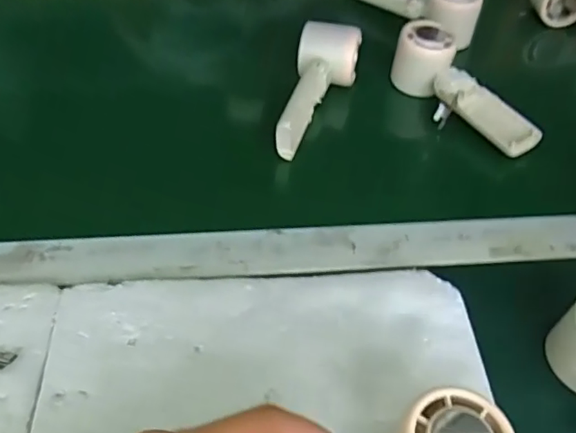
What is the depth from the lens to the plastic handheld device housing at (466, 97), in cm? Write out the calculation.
Edges: (401, 29), (524, 153)
Physical size parallel to the image plane ≈ 16.3 cm
Size in pixels = sqrt((524 - 401)^2 + (153 - 29)^2) = 175 px
Focal length ≈ 540 px
Distance from the camera = focal length * physical size / size in pixels = 540 * 16.3 / 175 = 50.3 cm
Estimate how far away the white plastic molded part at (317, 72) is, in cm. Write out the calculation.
Edges: (328, 22), (290, 161)
Physical size parallel to the image plane ≈ 13.5 cm
Size in pixels = sqrt((328 - 290)^2 + (161 - 22)^2) = 144 px
Distance from the camera = focal length * physical size / size in pixels = 540 * 13.5 / 144 = 50.6 cm
